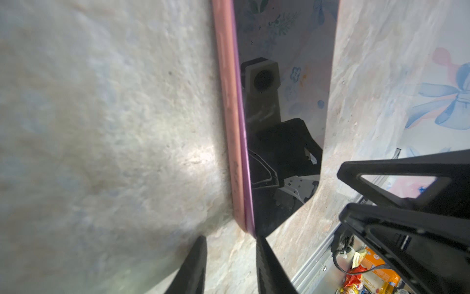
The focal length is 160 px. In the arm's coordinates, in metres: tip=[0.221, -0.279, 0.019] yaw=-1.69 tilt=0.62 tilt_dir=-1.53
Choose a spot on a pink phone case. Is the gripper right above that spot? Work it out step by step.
Pink phone case: pixel (224, 15)
Going straight down, the gripper lands at: (218, 232)
Gap right in the picture ≈ -0.002 m
Gap up in the picture ≈ 0.101 m
Picture right, in the arm's axes = (cos(yaw), sin(yaw)) = (cos(-1.69), sin(-1.69)) = (-0.119, -0.993)
Picture up, in the arm's axes = (-sin(yaw), cos(yaw)) = (0.993, -0.119)
Move = gap right × picture right + gap up × picture up = -0.002 × (-0.119, -0.993) + 0.101 × (0.993, -0.119) = (0.101, -0.010) m
Goal = tip + move = (0.221, -0.279) + (0.101, -0.010) = (0.322, -0.289) m
Length of the move = √(0.101² + (-0.010)²) = 0.101 m
Lined up (within 0.02 m)? 0.101 ≥ 0.02, so no
